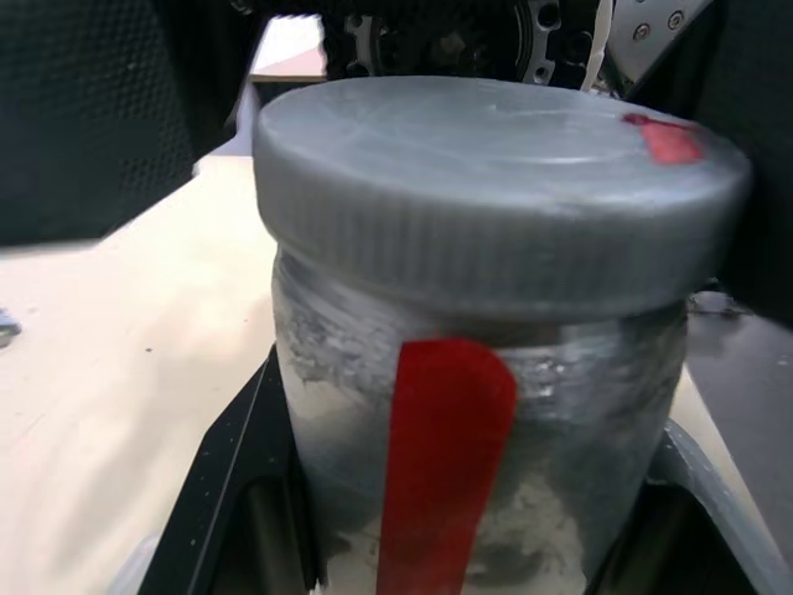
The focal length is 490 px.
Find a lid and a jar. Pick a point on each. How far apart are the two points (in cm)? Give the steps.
Lid: pixel (411, 223), depth ≈ 5.0 cm
Jar: pixel (518, 220), depth ≈ 4.8 cm
Offset in the image plane ≈ 1.0 cm
Depth offset = 5.0 - 4.8 = 0.2 cm
Distance = √(offset in the image plane² + depth offset²) = √(1.0² + 0.2²) = 1.0 cm
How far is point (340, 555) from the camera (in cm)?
6.4
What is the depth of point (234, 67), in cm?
8.3
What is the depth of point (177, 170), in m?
0.07
